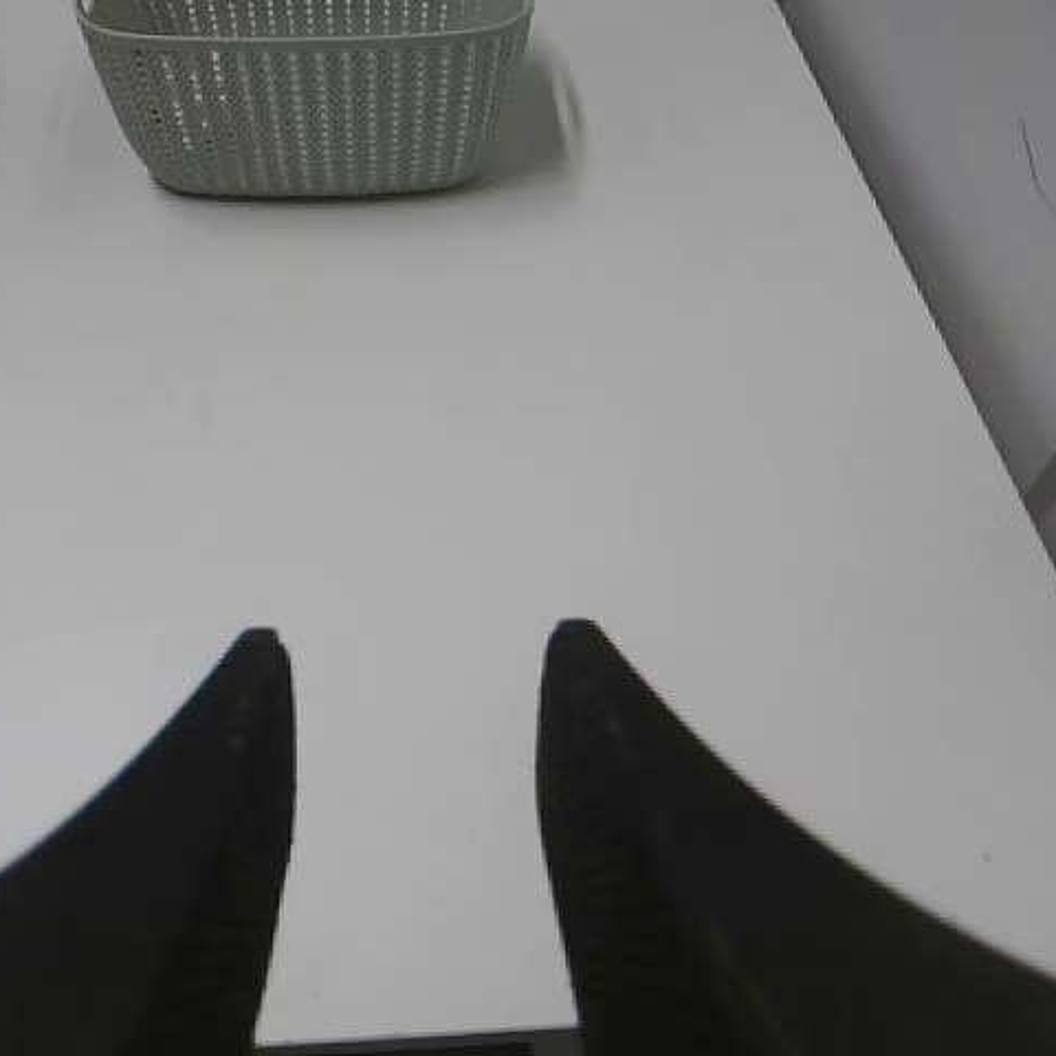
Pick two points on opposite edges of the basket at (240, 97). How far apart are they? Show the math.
Actual size ≈ 18.3 cm
Edge pixels: (108, 97), (504, 97)
Apparent size = 504 − 108 = 396 px
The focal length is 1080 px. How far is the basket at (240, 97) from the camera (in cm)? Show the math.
Depth = focal length × actual size / apparent size = 1080 × 18.3 / 396 = 49.9 cm
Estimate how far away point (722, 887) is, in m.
0.072
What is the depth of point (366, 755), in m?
0.353
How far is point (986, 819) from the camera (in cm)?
34.3
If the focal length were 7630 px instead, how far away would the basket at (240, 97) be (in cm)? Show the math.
Depth = focal length × actual size / apparent size = 7630 × 18.3 / 396 = 352.6 cm
